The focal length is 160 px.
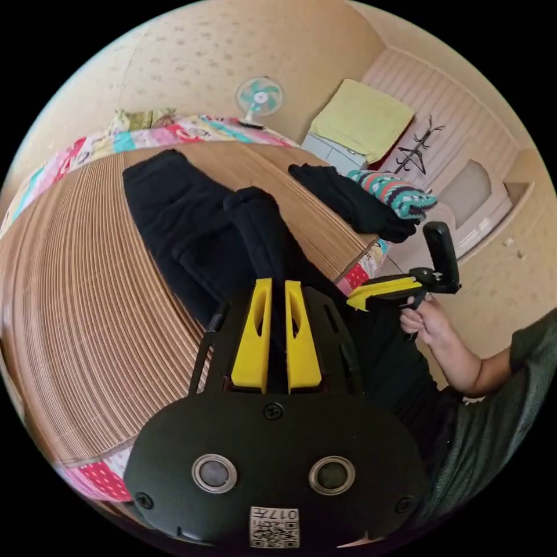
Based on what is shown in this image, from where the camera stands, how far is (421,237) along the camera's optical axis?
160.2 cm

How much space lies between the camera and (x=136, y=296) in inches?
7.03

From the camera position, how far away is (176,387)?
0.488 feet

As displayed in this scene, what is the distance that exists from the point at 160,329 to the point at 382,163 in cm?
243.6

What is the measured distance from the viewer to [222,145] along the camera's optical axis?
564 millimetres

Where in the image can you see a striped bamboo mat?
(87, 301)

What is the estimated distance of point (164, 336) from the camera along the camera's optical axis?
0.17 meters

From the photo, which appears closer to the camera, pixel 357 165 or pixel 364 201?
pixel 364 201

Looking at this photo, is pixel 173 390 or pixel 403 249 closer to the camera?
pixel 173 390

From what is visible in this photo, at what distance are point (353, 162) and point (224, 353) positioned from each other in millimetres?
2134

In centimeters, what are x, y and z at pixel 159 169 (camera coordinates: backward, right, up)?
(-25.7, -28.2, 26.8)

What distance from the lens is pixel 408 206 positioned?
480mm

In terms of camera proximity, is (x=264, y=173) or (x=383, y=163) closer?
(x=264, y=173)

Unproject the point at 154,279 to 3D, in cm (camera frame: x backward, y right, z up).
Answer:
(-20.1, -18.8, 0.9)

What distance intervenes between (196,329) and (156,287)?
0.289 ft

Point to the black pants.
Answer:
(191, 226)

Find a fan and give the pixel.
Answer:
(259, 96)

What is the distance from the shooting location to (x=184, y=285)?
196mm

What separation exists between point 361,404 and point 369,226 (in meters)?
0.66

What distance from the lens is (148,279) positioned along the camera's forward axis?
19.8 cm
